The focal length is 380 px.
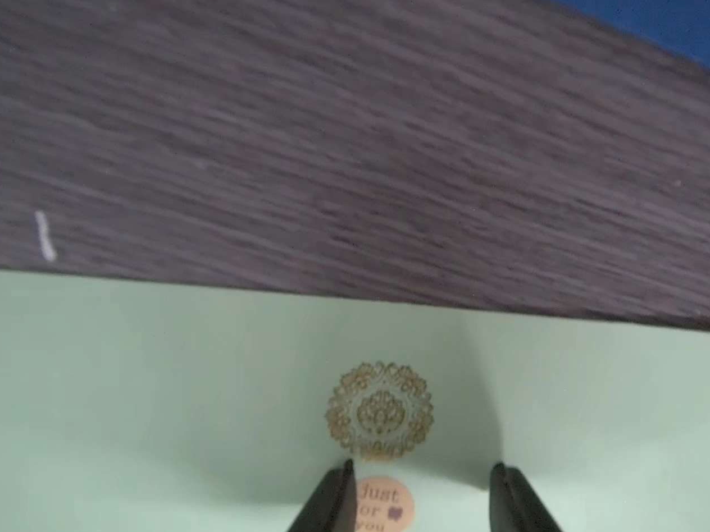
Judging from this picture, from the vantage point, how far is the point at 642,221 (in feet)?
0.259

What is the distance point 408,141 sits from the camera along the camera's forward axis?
79 mm

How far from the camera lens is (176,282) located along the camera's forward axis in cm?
8.8

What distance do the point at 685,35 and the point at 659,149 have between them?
0.071 feet

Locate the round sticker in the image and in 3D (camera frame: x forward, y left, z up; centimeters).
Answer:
(385, 509), at (9.7, -0.9, -6.1)

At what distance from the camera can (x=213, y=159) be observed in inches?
3.25

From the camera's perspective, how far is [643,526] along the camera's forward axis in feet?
0.309

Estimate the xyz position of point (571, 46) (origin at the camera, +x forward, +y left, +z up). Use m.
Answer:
(0.073, -0.045, 0.043)

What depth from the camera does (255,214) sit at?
0.276ft

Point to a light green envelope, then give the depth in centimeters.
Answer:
[101, 421], 9.5 centimeters

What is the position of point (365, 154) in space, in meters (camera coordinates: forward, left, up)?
(0.080, -0.003, 0.022)

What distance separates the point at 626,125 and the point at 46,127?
0.386 ft

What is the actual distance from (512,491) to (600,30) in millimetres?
93

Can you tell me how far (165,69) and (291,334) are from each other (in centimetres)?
5.5

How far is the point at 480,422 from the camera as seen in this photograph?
0.299ft

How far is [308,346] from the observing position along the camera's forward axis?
9.0 centimetres
